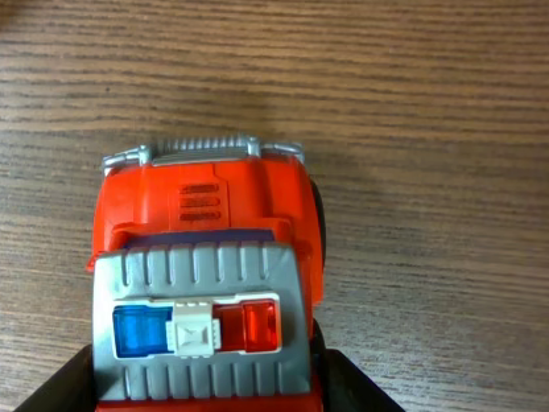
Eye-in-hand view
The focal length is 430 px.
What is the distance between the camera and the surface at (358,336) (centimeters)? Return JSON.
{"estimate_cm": 15.5}
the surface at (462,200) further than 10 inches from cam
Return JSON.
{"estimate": false}
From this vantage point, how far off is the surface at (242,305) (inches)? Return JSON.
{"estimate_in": 3.2}
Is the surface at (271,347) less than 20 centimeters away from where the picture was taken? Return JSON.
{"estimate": true}
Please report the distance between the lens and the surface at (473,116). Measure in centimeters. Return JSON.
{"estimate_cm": 14.9}
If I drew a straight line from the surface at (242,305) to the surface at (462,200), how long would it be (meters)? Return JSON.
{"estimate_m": 0.101}
